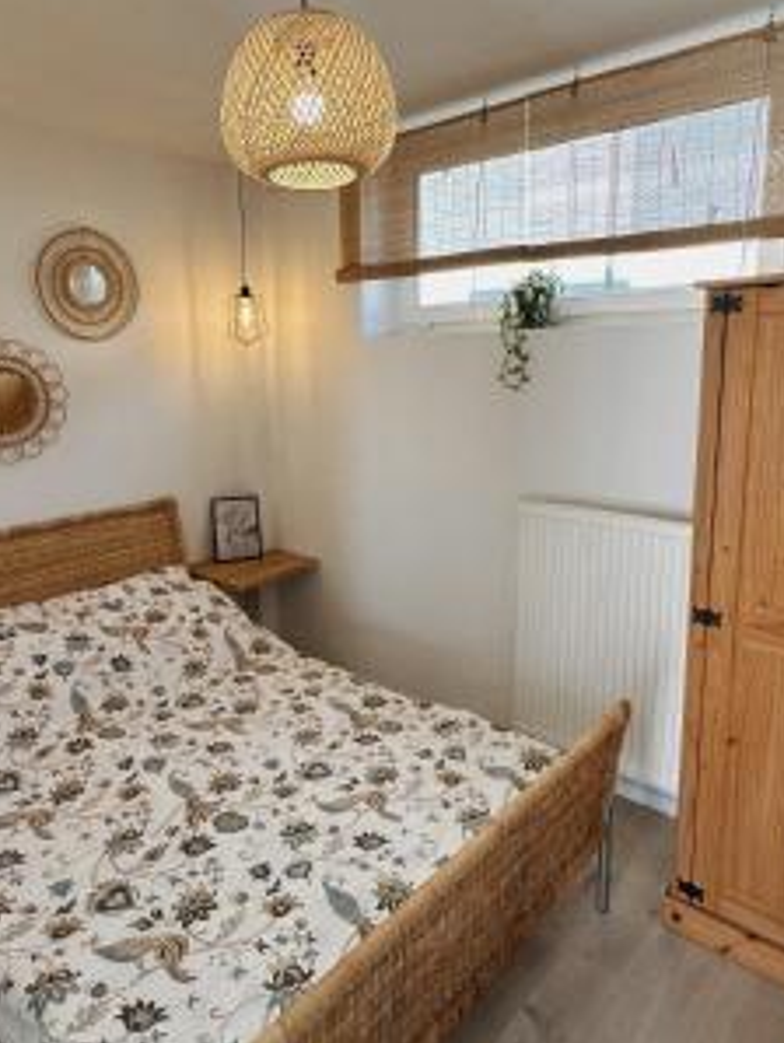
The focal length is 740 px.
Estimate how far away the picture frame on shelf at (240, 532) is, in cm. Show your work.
Edges: (236, 493), (236, 562)
Physical size ≈ 31.9 cm
Size in pixels = 562 - 493 = 69 px
Distance = focal length · physical size / size in pixels = 740 · 31.9 / 69 = 342.1 cm
